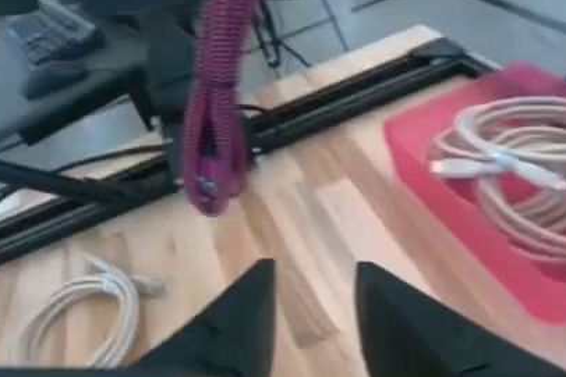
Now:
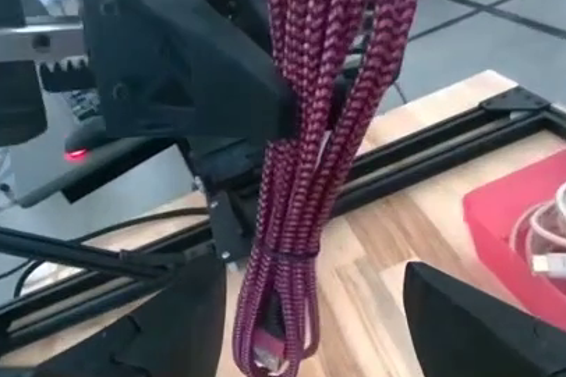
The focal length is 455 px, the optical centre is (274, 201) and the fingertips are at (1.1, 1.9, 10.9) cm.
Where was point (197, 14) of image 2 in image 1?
out of view
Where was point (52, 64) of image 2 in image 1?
out of view
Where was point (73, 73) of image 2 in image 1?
out of view
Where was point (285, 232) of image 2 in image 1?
[213, 62]
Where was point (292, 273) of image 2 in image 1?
[220, 99]
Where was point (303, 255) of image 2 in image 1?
[226, 83]
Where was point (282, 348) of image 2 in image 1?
[216, 167]
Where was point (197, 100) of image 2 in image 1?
out of view
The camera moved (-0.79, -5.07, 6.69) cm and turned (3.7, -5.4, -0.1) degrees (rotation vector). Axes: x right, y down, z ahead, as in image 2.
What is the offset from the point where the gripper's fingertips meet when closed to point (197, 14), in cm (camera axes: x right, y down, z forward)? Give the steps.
In image 1: out of view, so can't triangulate
Depth ≈ 11.2 cm
Right of the camera = (x − centre x) × depth ÷ focal length = (197 − 274) × 11.2 ÷ 455 = -1.9 cm
Down from the camera = (y − centre y) × depth ÷ focal length = (14 − 201) × 11.2 ÷ 455 = -4.6 cm
From the fingertips = (right, down, depth) − fingertips = (-1.9, -4.6, 11.2) − (1.1, 1.9, 10.9) = (-3.0, -6.5, 0.3) cm
Would closing now pinch that exact spot? no
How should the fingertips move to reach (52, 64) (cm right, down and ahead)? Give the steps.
In image 1: out of view, so can't triangulate
Depth ≈ 14.5 cm
Right of the camera = (x − centre x) × depth ÷ focal length = (52 − 274) × 14.5 ÷ 455 = -7.1 cm
Down from the camera = (y − centre y) × depth ÷ focal length = (64 − 201) × 14.5 ÷ 455 = -4.4 cm
From the fingertips = (right, down, depth) − fingertips = (-7.1, -4.4, 14.5) − (1.1, 1.9, 10.9) = (-8.2, -6.3, 3.6) cm
Would closing now pinch that exact spot? no
